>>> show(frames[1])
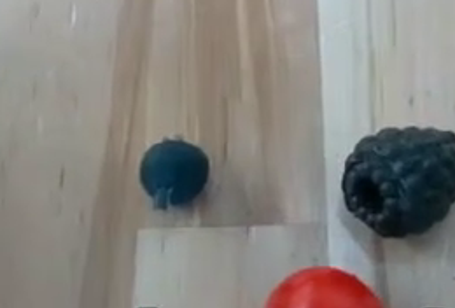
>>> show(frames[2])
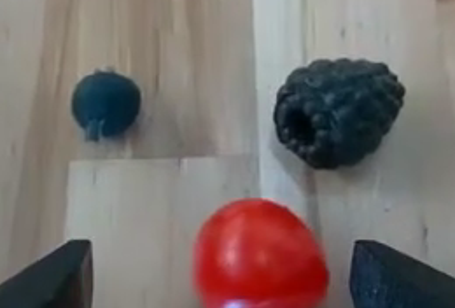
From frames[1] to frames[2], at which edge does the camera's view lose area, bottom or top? top
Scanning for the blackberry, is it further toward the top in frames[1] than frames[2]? no
